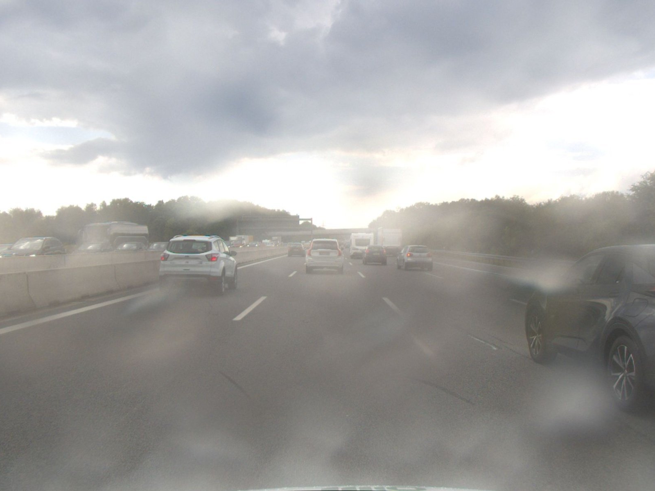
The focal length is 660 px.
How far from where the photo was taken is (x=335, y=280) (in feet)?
89.9

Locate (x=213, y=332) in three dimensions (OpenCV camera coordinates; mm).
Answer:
(-1973, 1436, 11491)

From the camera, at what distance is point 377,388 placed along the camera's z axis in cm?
697

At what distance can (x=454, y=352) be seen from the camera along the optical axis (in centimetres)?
964

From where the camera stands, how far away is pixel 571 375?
7.66 meters

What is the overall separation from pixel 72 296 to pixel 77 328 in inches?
221

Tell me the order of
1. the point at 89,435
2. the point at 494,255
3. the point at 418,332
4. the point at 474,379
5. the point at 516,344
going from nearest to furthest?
the point at 89,435, the point at 474,379, the point at 516,344, the point at 418,332, the point at 494,255

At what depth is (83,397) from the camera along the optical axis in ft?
22.0

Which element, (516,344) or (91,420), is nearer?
(91,420)

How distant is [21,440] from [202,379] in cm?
253

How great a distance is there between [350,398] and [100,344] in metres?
4.93

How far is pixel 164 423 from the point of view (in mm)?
5777

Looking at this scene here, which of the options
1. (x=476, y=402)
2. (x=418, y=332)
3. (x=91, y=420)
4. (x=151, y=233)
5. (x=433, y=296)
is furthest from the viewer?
(x=433, y=296)

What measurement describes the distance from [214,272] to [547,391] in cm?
1166

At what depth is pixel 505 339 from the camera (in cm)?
1083

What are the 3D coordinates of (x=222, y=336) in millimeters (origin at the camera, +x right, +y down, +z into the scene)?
(-1736, 1441, 10997)

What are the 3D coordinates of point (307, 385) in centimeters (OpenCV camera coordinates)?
(-22, 145, 721)

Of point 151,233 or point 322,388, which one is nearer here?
point 322,388

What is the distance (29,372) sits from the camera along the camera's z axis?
25.7 feet

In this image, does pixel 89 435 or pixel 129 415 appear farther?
pixel 129 415

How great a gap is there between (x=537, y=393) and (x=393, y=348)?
3225mm

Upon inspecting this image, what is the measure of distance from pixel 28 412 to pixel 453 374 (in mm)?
4589

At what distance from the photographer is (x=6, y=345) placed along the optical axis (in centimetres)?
985
